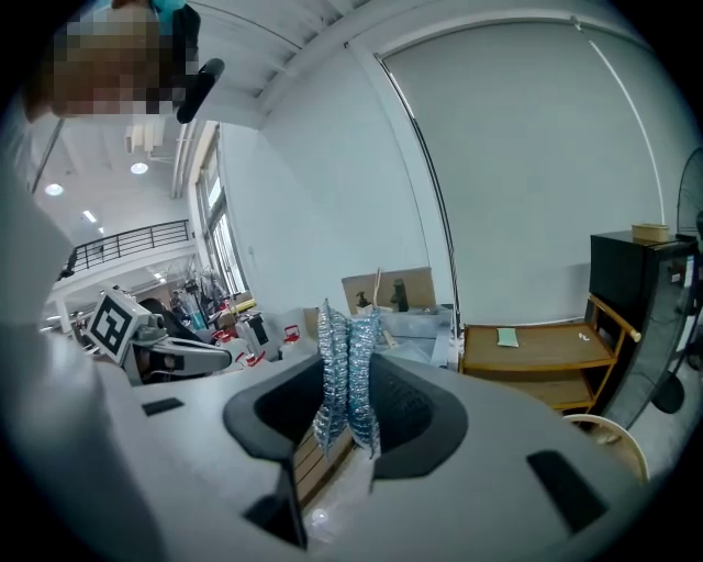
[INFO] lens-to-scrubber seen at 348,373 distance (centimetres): 9
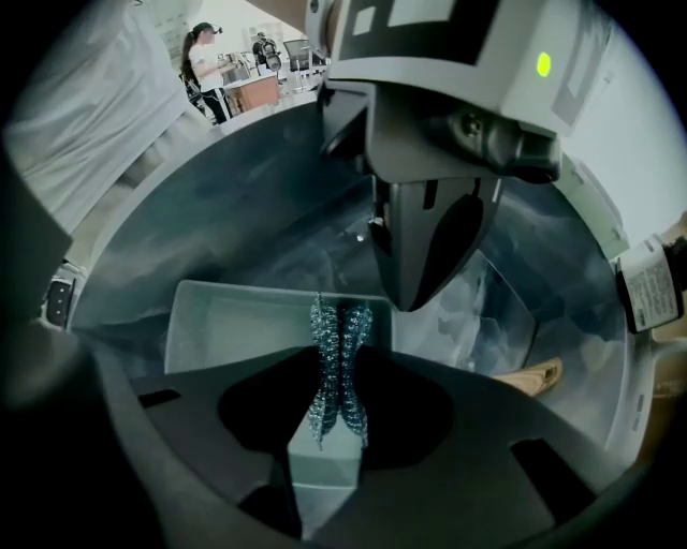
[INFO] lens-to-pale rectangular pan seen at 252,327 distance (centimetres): 14
